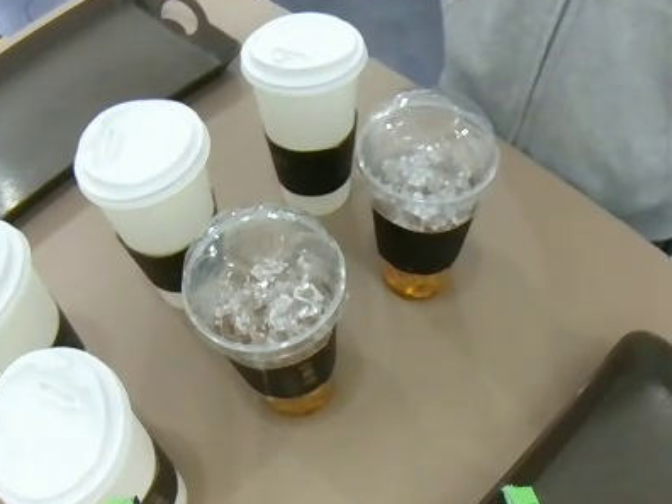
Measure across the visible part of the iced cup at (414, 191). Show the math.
Physical size ≈ 7.8 cm
Edges: (360, 169), (472, 215)
Size in the image = sqrt((472 - 360)^2 + (215 - 169)^2) = 121 px
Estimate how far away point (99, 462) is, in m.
0.262
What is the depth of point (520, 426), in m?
0.448
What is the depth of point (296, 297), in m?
0.310
